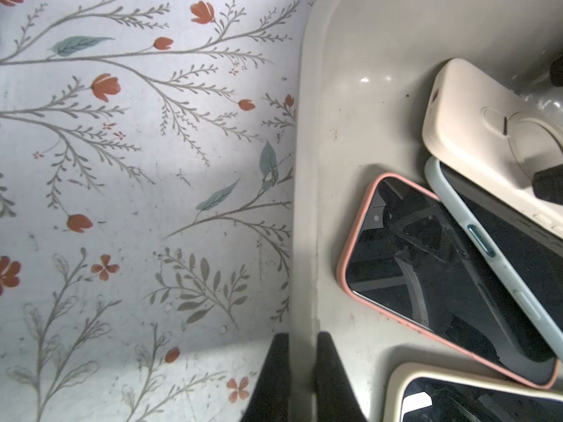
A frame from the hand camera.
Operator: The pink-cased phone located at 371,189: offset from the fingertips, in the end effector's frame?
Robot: 4.3 centimetres right; 3.5 centimetres up; 6.9 centimetres forward
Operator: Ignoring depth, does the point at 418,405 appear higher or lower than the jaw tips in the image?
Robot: lower
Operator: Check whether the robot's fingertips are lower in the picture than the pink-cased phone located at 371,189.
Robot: yes
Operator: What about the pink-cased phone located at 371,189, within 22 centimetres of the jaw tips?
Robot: yes
